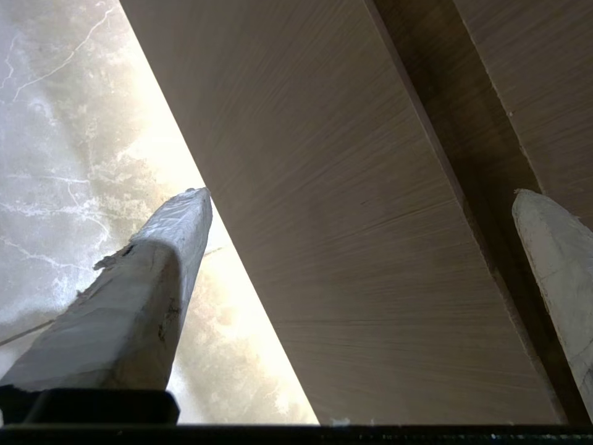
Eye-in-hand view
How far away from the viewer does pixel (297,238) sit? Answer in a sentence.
In camera coordinates, pixel (297,238) has a depth of 25.5cm.
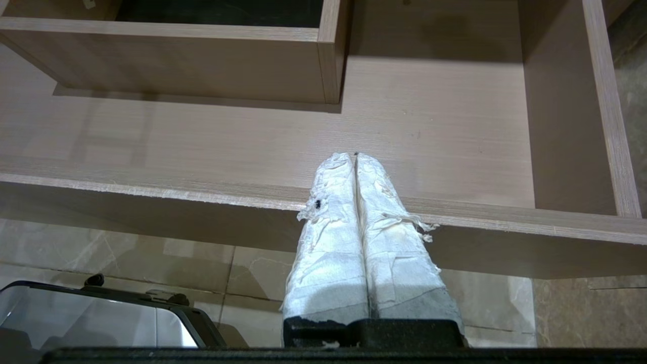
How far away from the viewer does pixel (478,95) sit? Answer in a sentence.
In camera coordinates, pixel (478,95) has a depth of 43.5cm.
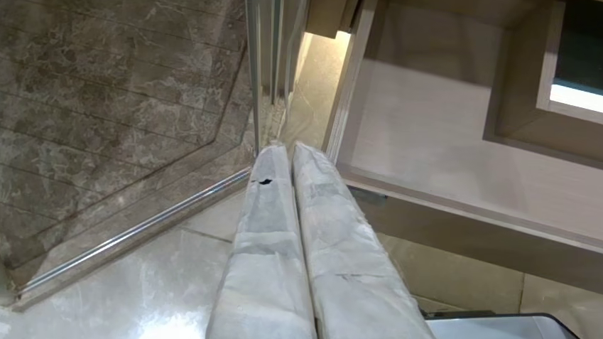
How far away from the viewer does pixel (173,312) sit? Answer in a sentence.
In camera coordinates, pixel (173,312) has a depth of 85.7cm.
